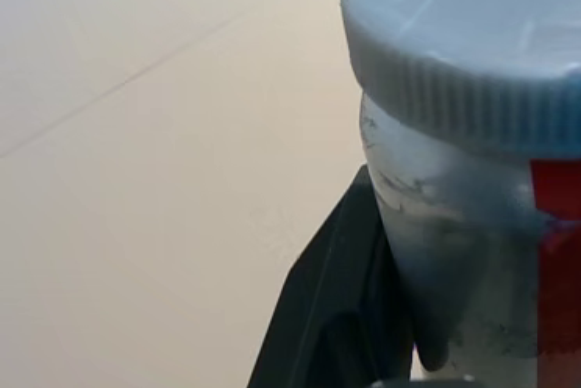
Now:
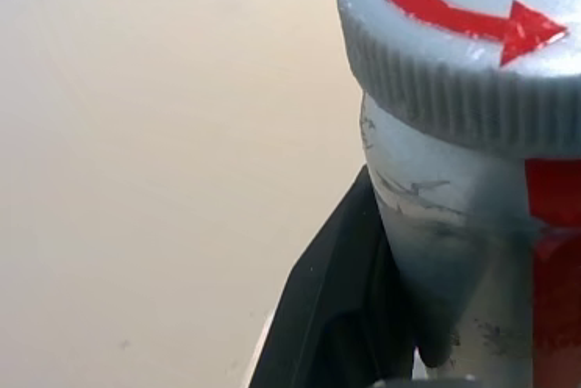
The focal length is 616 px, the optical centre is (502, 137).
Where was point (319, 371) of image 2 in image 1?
on the gripper
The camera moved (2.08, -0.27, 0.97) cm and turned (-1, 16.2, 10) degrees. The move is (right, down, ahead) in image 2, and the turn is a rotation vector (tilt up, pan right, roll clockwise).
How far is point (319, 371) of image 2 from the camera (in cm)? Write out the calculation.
Match in image 1: it moves with the camera, so can't triangulate
Depth by eye ≈ 8.3 cm
